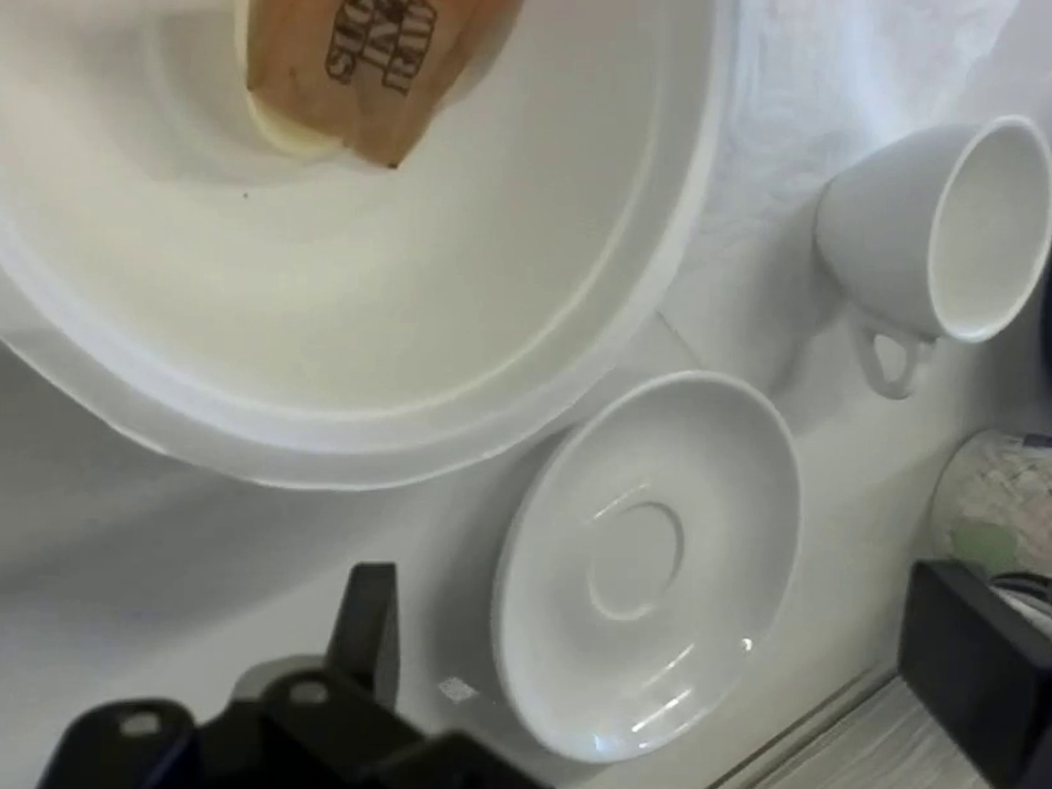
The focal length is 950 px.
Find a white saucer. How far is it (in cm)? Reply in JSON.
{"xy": [653, 544], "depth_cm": 29.5}
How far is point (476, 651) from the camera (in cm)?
27.2
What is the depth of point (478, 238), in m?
0.219
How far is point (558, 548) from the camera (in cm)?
27.2
